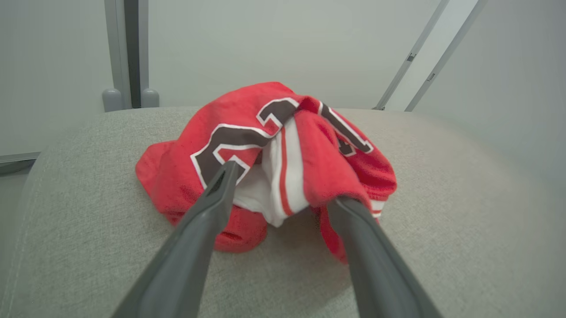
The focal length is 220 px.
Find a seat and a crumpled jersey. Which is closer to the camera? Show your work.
Seat: pixel (442, 230), depth ≈ 23.3 cm
Crumpled jersey: pixel (230, 137), depth ≈ 13.3 cm
Comparison: 13.3 < 23.3
Answer: crumpled jersey
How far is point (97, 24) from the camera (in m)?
0.405
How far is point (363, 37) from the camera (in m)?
0.812
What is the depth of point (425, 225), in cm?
22.9
